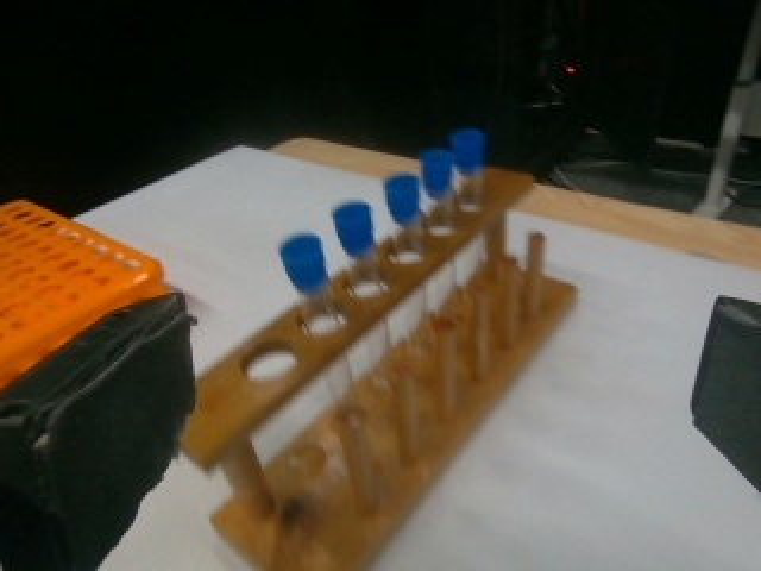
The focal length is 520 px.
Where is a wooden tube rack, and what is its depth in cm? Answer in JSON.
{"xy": [310, 515], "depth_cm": 22.2}
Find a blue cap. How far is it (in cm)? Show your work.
Location: (300, 251)
Endpoints: (298, 234), (309, 290)
Apparent size = √((309 − 298)² + (290 − 234)²) = 57 px
Actual size ≈ 2.2 cm
Depth = focal length × actual size ÷ apparent size = 520 × 2.2 ÷ 57 = 20.1 cm
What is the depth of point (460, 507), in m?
0.232
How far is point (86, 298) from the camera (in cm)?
32.4
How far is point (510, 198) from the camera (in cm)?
29.3
